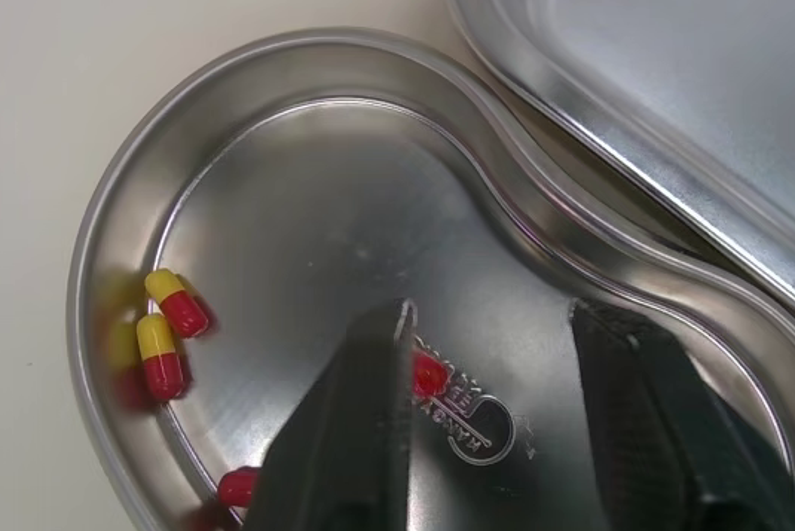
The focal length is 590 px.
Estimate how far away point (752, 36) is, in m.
0.161
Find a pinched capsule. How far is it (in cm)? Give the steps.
Location: (185, 314)
Edge pixels: (151, 272), (200, 334)
Apparent size = √((200 − 151)² + (334 − 272)²) = 79 px
Actual size ≈ 1.9 cm
Depth = focal length × actual size / apparent size = 590 × 1.9 / 79 = 14.2 cm
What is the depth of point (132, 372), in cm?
13.2
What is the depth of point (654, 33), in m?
0.163
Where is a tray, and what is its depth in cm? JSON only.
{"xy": [724, 49], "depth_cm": 16.0}
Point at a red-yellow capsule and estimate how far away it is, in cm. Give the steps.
Location: (155, 342)
Edge pixels: (148, 314), (170, 399)
Apparent size = √((170 − 148)² + (399 − 314)²) = 88 px
Actual size ≈ 2.0 cm
Depth = focal length × actual size / apparent size = 590 × 2.0 / 88 = 13.4 cm
